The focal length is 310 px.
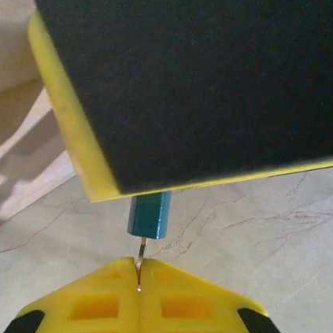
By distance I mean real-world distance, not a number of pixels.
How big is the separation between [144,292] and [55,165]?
0.245ft

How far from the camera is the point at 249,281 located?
0.431 feet

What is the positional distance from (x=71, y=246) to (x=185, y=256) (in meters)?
0.05

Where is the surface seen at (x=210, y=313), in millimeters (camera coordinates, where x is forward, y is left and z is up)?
(68, -9, -31)

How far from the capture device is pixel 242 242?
0.460 feet

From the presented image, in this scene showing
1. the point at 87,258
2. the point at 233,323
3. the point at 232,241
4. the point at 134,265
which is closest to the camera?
the point at 233,323

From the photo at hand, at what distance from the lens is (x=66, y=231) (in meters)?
0.12

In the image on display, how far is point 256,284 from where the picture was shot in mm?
132

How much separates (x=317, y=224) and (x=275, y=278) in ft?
0.13

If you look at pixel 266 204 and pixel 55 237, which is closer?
pixel 55 237

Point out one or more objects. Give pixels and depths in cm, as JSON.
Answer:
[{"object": "teal padlock", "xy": [149, 215], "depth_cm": 8.0}]

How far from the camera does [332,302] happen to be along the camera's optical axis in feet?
0.45

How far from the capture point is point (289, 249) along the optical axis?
14.5 cm

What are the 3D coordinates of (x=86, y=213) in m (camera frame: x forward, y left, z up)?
(0.128, 0.034, -0.019)

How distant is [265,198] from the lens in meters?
0.16

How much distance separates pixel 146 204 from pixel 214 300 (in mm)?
27

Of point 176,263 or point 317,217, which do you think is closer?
point 176,263

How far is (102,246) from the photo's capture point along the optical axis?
0.12m
